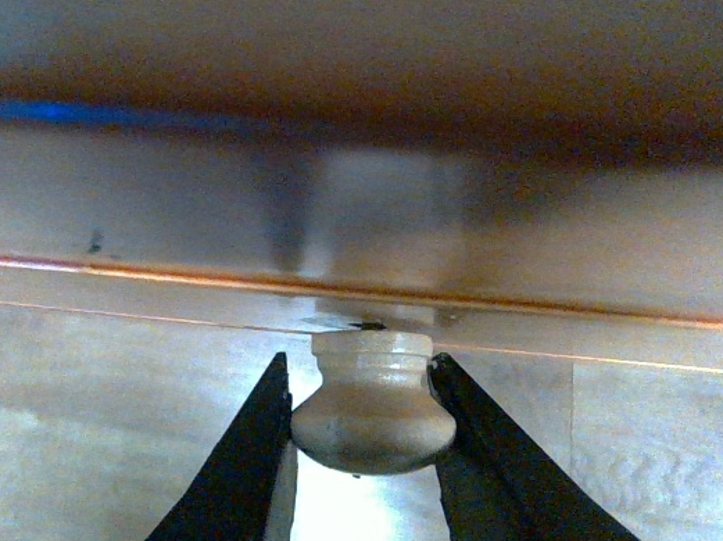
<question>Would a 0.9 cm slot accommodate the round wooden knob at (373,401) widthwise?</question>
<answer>No.</answer>
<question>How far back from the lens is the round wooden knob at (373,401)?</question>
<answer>The round wooden knob at (373,401) sits about 8.0 cm away.</answer>
